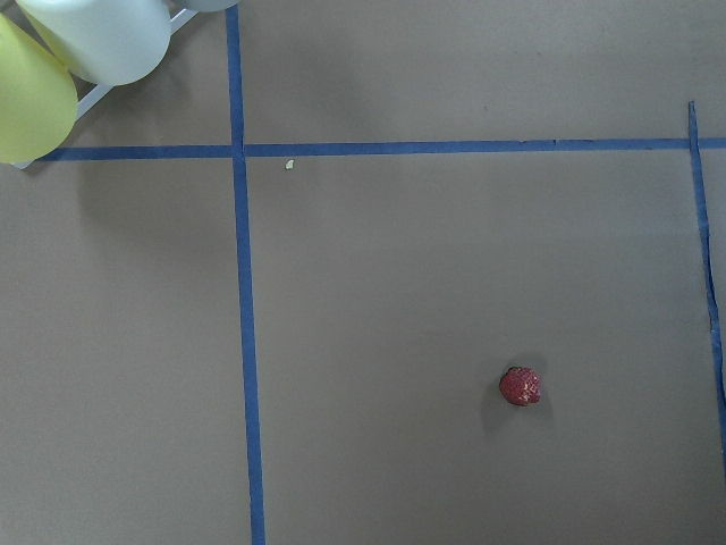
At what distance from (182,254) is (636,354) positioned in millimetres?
383

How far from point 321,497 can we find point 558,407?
205mm

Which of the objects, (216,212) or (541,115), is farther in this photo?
(541,115)

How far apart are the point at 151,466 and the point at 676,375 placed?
1.424ft

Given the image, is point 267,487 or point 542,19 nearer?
point 267,487

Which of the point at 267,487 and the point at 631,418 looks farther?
the point at 631,418

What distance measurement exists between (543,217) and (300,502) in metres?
0.302

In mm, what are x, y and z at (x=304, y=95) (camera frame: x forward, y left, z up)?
(423, 47, 144)

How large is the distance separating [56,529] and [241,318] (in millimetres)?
196

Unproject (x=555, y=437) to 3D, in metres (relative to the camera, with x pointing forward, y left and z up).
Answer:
(0.434, -0.158, -0.133)

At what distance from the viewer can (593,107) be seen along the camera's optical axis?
46.1 centimetres

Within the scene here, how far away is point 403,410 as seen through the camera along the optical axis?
1.367ft

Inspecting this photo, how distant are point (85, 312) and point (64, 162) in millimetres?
113

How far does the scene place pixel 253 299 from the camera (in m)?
0.406

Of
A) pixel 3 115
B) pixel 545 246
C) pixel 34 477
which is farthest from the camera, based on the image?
pixel 545 246

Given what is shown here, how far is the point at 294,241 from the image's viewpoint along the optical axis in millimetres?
413

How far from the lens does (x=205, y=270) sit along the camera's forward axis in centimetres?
40.2

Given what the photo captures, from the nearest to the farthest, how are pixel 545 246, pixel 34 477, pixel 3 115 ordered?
1. pixel 3 115
2. pixel 34 477
3. pixel 545 246

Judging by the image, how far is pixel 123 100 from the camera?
1.317ft

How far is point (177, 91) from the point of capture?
1.340 ft

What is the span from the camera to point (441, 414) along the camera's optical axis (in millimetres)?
421

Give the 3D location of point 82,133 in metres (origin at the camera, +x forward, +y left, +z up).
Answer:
(0.395, 0.211, 0.107)

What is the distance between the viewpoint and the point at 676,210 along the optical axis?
46.6 cm
